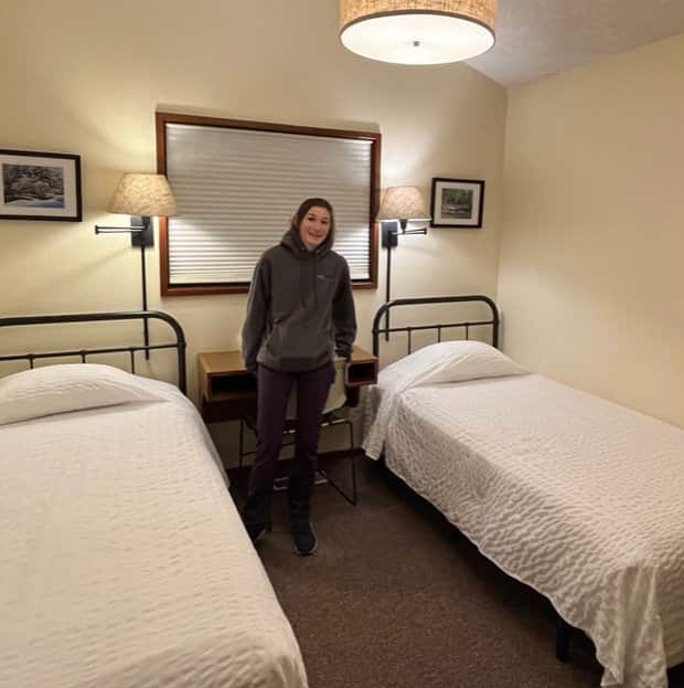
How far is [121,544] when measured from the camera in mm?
1610

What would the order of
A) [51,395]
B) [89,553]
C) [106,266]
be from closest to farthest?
[89,553] < [51,395] < [106,266]

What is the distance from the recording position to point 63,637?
1265mm

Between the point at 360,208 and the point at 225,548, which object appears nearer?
the point at 225,548

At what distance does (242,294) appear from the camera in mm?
3313

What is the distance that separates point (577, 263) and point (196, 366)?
7.21 ft

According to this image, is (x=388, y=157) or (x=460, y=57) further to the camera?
(x=388, y=157)

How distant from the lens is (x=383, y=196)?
3366 mm

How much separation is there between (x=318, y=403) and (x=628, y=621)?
1.50 metres

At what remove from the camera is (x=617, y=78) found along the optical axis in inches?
116

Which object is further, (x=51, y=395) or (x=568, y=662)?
(x=51, y=395)

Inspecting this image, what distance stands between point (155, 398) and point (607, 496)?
1.94m

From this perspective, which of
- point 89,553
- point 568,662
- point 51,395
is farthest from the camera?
point 51,395

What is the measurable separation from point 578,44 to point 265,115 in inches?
65.0

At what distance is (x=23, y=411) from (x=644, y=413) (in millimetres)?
2864

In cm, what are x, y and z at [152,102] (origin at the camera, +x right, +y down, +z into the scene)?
(-93, -119, 299)

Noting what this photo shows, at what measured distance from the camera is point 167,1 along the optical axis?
294 centimetres

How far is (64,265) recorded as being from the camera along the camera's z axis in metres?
2.96

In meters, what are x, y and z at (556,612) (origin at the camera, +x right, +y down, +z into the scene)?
(0.73, 0.91, 2.00)

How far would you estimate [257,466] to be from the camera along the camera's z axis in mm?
2716

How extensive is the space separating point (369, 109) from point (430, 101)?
412 mm

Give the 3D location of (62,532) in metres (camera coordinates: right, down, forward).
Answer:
(-0.76, 0.51, 1.68)

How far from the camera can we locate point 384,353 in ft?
12.1
